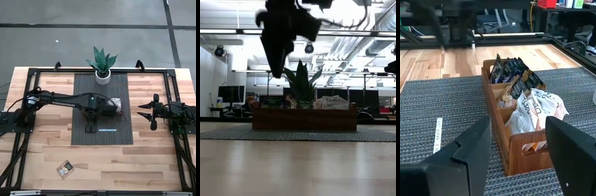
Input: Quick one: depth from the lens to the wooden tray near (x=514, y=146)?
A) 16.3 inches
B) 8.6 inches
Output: B
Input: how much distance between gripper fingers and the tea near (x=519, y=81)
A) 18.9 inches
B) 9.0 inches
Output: B
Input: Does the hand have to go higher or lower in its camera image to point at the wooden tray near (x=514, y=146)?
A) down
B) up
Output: A
